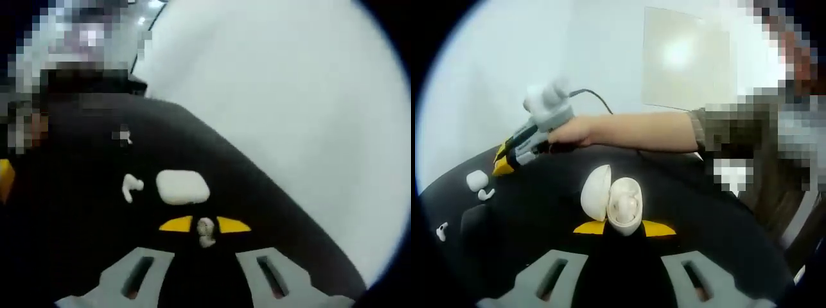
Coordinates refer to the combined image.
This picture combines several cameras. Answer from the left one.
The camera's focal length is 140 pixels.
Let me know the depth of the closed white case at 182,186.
Roughly 13.9 cm from the viewpoint.
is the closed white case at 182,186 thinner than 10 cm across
Yes.
